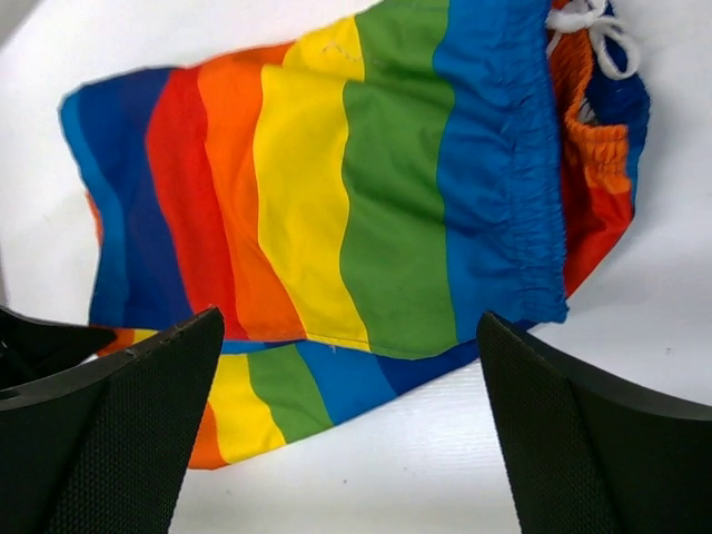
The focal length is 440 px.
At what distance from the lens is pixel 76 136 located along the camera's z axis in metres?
0.443

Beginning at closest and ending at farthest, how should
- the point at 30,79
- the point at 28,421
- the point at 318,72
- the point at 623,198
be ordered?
the point at 28,421 → the point at 623,198 → the point at 318,72 → the point at 30,79

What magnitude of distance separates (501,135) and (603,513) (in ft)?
0.678

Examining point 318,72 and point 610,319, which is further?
point 318,72

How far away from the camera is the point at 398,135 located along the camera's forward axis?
0.859 ft

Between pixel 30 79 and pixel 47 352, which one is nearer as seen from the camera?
pixel 47 352

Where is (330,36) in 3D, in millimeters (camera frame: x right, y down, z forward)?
(-25, -164, 313)

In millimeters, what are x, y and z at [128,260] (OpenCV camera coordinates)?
(-241, -3, 440)

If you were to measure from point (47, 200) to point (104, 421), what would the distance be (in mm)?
642

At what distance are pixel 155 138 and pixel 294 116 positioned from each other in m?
0.161

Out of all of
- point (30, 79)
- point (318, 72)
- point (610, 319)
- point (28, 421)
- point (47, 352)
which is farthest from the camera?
point (30, 79)

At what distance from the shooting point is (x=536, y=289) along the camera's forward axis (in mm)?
219

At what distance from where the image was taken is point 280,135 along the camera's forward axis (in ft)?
0.969

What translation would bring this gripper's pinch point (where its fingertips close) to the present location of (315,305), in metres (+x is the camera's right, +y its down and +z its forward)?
(-0.028, 0.009, 0.143)

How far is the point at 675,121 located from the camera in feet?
0.783

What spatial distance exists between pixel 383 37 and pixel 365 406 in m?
0.259

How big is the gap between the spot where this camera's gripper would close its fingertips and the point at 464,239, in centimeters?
10.4

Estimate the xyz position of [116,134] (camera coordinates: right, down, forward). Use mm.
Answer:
(-235, -122, 406)

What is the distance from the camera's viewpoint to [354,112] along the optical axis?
27.5cm

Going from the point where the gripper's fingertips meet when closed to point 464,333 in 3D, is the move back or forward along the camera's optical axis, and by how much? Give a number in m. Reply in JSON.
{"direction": "forward", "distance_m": 0.074}

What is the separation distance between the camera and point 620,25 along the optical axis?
9.45 inches

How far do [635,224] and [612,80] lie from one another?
81mm

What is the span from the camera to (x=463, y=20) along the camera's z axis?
9.56 inches

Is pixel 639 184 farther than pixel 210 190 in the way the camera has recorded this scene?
No

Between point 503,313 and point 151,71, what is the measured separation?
365 mm

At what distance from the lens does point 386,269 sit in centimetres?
24.7

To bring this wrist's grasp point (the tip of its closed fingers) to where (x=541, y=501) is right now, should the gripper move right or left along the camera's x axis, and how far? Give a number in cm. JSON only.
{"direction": "right", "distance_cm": 4.5}
